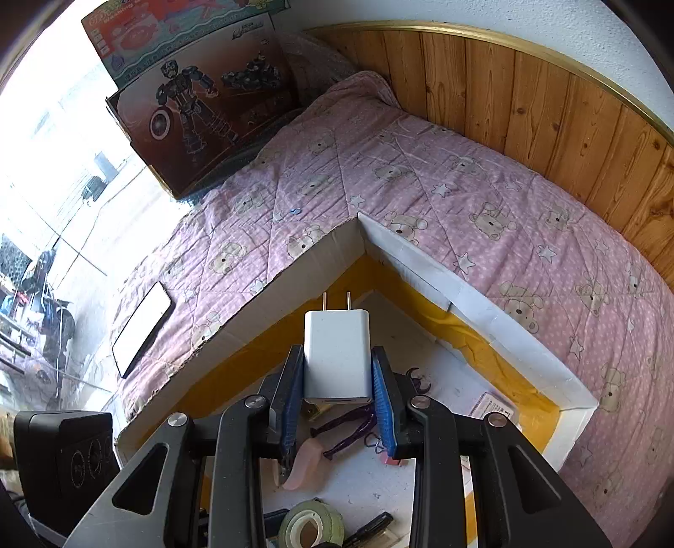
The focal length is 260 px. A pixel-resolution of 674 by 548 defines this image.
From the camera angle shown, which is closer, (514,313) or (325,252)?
(325,252)

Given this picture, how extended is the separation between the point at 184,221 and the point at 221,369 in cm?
39.7

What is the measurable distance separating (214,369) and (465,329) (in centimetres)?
19.6

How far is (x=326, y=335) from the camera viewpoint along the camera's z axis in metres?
0.117

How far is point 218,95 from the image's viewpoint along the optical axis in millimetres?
442

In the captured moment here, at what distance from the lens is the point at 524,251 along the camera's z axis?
0.881 ft

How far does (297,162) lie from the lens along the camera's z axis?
0.451 meters

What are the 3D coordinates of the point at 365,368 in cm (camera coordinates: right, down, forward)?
(1.3, 3.6, 10.9)

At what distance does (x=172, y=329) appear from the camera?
0.329 meters

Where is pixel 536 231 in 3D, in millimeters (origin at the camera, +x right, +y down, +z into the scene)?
(279, -76, 277)

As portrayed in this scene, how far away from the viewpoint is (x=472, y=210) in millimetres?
315

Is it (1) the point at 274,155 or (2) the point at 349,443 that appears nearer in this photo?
(2) the point at 349,443

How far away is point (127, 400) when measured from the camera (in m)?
0.288

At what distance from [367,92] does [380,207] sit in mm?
345

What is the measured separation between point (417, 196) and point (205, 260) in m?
0.344

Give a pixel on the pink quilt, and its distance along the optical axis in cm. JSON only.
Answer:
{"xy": [463, 177], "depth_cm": 34.8}

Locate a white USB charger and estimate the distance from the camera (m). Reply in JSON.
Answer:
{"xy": [337, 354], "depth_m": 0.113}

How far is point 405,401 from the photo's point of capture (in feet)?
0.267

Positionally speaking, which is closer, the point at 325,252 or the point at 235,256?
the point at 325,252

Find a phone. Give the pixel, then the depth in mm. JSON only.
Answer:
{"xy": [140, 329], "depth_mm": 344}
